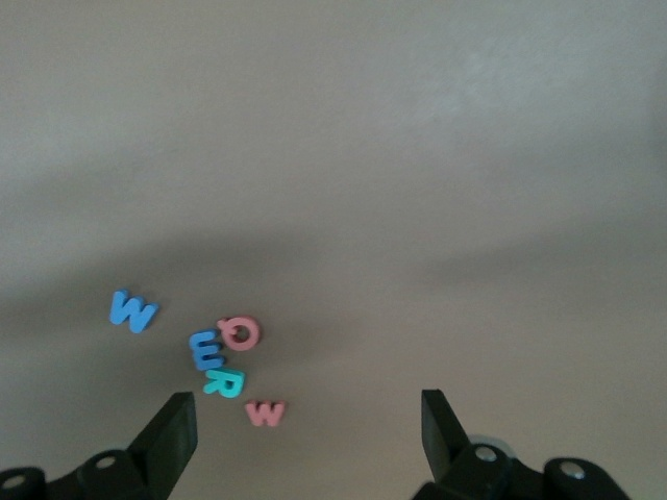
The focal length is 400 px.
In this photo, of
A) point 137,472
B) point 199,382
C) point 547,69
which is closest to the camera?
point 137,472

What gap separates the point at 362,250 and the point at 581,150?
7.97 inches

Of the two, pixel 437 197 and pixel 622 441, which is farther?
pixel 622 441

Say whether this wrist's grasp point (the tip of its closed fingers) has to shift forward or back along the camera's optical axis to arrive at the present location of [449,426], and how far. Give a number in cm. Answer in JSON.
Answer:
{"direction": "back", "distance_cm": 4.3}

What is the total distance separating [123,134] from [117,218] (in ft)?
0.235

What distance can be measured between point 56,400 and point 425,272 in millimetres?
375

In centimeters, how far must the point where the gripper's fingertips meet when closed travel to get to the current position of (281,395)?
23.9

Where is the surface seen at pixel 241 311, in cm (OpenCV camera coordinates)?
(-8.6, 5.5, 36.8)

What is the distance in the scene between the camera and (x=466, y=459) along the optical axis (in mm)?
104

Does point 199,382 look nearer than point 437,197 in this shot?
No

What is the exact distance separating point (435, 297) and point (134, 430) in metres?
0.320

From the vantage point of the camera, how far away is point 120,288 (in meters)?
0.365

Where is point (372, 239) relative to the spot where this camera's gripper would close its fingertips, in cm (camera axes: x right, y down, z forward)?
(4.3, -7.1, 19.0)

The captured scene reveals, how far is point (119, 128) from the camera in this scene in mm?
336

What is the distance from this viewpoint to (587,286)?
0.360 m

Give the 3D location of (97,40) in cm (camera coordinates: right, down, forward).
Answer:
(-19.2, -17.1, 32.2)

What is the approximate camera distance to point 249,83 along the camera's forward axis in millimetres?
328

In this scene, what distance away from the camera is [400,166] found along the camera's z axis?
0.341 meters

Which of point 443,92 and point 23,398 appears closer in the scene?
point 443,92

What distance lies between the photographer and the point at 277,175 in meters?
0.343

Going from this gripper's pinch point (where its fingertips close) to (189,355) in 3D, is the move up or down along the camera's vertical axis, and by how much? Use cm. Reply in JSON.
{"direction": "down", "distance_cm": 3.8}

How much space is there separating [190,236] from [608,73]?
0.374 metres

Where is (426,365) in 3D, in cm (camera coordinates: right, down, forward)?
(8.5, 10.6, 37.8)

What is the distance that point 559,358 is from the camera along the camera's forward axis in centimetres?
37.5

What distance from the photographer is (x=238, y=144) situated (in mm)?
338

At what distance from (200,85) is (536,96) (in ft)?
0.903

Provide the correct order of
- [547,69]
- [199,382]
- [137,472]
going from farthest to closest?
[199,382] → [547,69] → [137,472]
